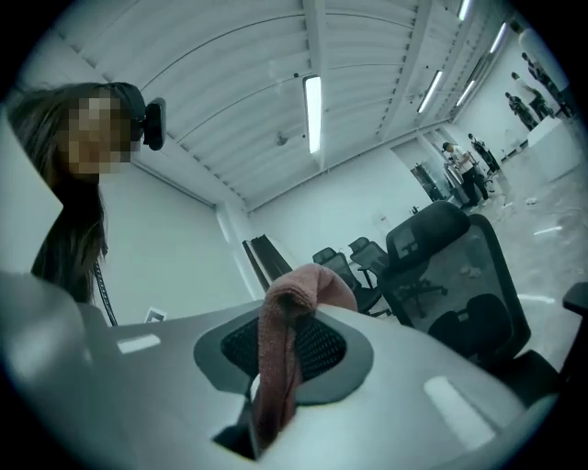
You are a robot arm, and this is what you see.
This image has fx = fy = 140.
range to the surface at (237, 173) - 2.27 m
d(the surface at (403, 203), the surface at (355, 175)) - 1.34 m
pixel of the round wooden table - not found
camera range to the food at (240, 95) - no food in view
